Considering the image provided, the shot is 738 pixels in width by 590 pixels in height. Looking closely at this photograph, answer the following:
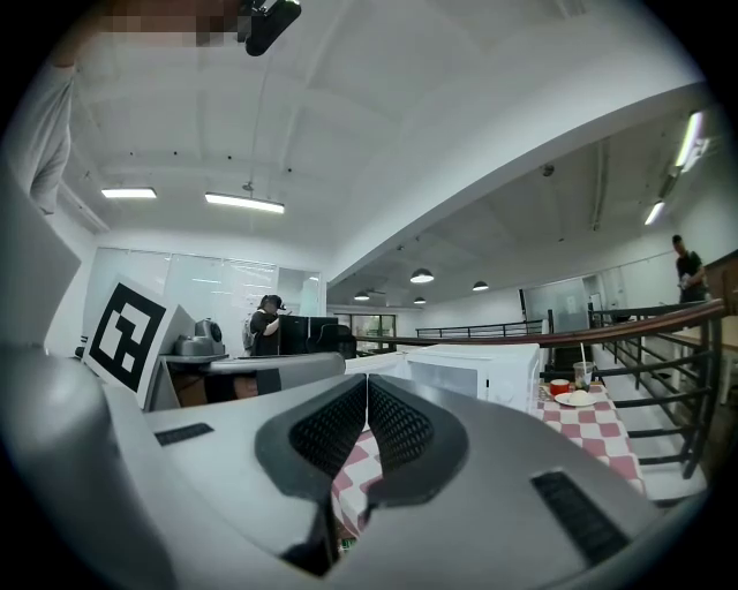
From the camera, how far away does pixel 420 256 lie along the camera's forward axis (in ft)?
17.38

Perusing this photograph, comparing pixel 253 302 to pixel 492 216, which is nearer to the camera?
pixel 253 302

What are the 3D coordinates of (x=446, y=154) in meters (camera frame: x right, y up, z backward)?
(0.711, 1.305, -1.311)

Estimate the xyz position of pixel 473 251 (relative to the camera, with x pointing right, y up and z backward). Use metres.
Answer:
(3.226, 1.311, -4.976)

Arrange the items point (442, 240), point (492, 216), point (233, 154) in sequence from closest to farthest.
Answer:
point (233, 154) < point (492, 216) < point (442, 240)

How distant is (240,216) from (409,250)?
438.2cm

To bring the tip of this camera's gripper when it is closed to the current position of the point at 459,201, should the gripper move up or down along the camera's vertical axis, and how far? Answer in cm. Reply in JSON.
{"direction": "up", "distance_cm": 84.8}

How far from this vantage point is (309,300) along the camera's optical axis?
3684mm

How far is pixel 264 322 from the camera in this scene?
1.78 m

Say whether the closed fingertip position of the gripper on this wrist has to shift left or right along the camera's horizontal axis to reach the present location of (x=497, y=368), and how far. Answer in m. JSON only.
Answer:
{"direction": "right", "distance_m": 0.320}

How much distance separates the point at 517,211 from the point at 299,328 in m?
4.77

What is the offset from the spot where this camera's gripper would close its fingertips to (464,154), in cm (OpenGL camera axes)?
(80.2, 124.0, -104.9)

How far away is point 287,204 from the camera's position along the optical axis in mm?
3255

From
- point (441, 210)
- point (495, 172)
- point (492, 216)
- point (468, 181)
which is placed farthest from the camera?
point (492, 216)

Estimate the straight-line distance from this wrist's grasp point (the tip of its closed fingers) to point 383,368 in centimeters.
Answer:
51.5

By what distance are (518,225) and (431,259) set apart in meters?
2.74

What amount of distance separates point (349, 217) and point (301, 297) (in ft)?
6.46

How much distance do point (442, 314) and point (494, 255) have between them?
290.4 cm

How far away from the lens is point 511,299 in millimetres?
4851

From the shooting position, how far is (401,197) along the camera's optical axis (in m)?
1.87

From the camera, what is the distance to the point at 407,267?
6.14 metres

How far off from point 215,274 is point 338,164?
9.862 ft

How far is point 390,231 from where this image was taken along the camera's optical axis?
1998 millimetres

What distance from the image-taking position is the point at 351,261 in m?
2.87

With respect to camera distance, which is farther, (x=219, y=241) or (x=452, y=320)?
(x=452, y=320)

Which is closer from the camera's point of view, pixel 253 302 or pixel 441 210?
pixel 441 210

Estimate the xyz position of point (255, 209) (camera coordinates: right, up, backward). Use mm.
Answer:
(-2462, 1787, -3088)
